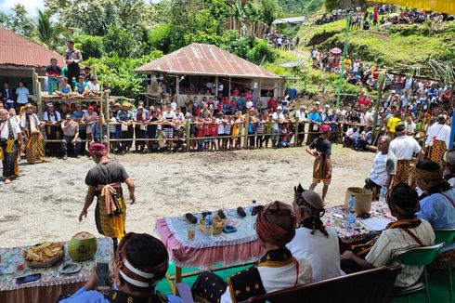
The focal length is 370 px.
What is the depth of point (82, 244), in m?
3.355
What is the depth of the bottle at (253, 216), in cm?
458.6
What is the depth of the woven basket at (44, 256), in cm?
326.4
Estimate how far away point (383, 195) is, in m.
6.111
